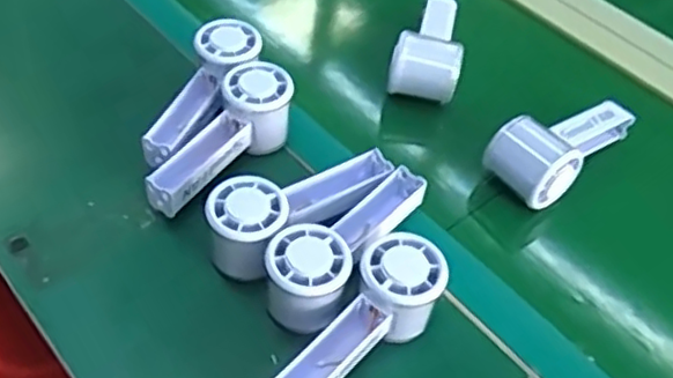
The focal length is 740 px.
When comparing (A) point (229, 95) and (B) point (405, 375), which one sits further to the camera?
(A) point (229, 95)

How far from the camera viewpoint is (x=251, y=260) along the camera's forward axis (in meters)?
0.521

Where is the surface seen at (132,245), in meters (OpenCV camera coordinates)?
(-0.162, 0.045, 0.579)

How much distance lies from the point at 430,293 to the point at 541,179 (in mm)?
166

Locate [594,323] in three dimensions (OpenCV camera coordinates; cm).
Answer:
(19.0, 9.9, 55.8)

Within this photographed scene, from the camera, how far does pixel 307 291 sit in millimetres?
486

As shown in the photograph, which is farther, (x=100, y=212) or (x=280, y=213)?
(x=100, y=212)

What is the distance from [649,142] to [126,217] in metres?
0.715

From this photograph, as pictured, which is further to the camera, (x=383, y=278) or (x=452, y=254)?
(x=452, y=254)

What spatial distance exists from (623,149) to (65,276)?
0.765m

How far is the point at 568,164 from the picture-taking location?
24.21 inches

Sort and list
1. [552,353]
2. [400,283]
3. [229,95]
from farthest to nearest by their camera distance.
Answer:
[229,95], [552,353], [400,283]

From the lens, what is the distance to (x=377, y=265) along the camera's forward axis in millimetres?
501

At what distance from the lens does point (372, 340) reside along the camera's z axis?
0.494 meters

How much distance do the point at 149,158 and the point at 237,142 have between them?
0.073 meters

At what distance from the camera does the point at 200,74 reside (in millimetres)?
647

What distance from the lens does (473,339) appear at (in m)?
0.529

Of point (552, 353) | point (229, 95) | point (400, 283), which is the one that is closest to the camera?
point (400, 283)

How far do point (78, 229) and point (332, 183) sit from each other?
203mm

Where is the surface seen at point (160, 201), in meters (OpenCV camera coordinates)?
(-0.136, 0.010, 0.563)

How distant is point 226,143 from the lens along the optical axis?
59.7 cm

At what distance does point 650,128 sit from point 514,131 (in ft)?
1.532

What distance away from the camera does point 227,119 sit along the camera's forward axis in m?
0.611
